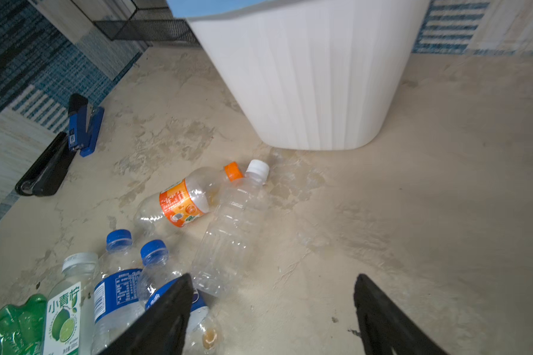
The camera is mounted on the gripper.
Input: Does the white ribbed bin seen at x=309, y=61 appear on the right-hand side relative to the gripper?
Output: yes
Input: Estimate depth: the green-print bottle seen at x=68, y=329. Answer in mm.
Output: 250
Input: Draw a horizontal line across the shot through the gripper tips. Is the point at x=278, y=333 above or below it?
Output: below
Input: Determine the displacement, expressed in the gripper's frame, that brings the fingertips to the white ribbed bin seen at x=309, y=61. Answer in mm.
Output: right 33 / up 92 / forward 131
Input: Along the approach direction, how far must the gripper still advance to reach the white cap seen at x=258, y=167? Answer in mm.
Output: 193
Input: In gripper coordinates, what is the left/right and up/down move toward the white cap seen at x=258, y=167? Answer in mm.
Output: left 19 / down 29
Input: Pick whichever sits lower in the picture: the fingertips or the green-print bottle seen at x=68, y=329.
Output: the green-print bottle seen at x=68, y=329
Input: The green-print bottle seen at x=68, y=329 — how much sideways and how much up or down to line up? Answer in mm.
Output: left 255 / down 186
